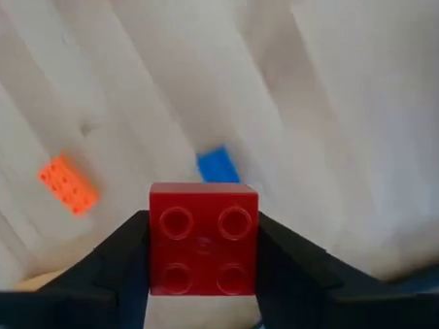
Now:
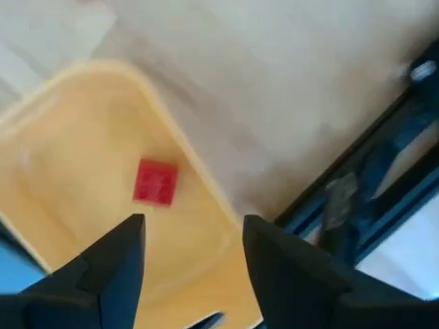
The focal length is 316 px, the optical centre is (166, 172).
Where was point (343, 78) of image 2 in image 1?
[220, 308]
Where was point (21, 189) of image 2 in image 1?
hidden
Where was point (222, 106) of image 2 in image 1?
hidden
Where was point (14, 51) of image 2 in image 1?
[27, 219]
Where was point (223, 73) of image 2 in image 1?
hidden
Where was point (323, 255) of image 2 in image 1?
on the gripper
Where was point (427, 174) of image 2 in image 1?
out of view
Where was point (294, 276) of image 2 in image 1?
on the gripper
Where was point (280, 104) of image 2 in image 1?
[177, 307]
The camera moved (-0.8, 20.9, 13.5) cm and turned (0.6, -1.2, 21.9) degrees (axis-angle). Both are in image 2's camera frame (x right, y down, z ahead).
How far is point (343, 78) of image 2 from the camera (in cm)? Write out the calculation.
Match in image 1: (220, 308)
Lens distortion: small
With the camera's turn undone = (220, 308) rotated by (-0.6, 1.2, -21.9) degrees = (275, 281)
Disparity in y = 281 - 78 = 203 px
Pixels from centre = 281 - 172 = 109 px
Depth = (focal length · move down - pixels from centre · move ahead) / disparity = (316 · 20.9 - 109 · 13.5) / 203 = (6604.4 - 1471.5) / 203 = 5132.9 / 203 = 25.3 cm
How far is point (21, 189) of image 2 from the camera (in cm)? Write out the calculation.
Match in image 1: hidden, so can't triangulate
Depth ≈ 25.4 cm
